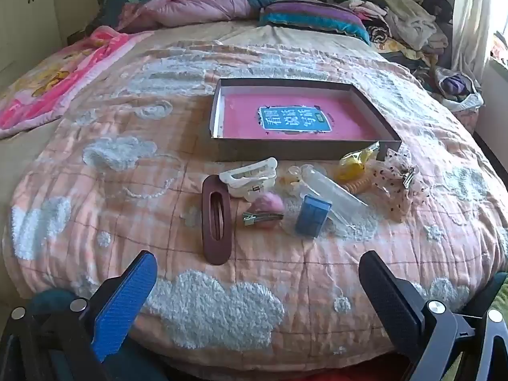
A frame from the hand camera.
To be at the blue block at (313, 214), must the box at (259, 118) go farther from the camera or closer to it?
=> closer
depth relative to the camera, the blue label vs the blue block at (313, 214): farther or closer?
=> farther
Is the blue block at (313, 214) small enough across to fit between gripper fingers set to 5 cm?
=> yep
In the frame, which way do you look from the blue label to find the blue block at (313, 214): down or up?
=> down
